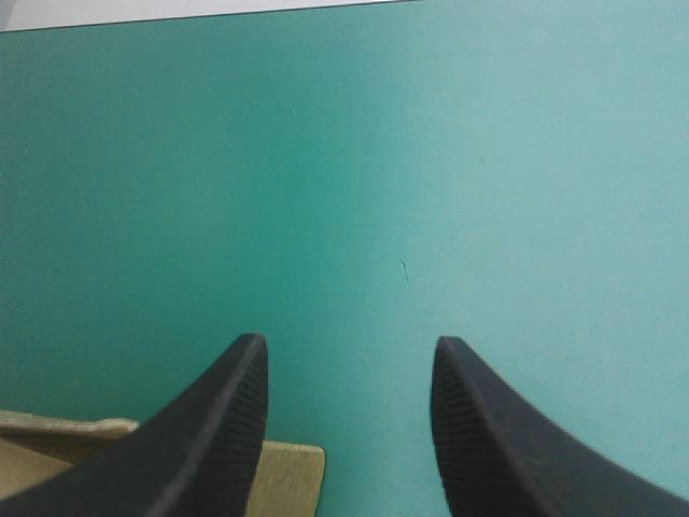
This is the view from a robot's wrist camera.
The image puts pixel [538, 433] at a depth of 81 mm.
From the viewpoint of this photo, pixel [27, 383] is 407 mm away.
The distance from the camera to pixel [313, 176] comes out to 398 mm.
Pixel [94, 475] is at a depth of 67 mm.
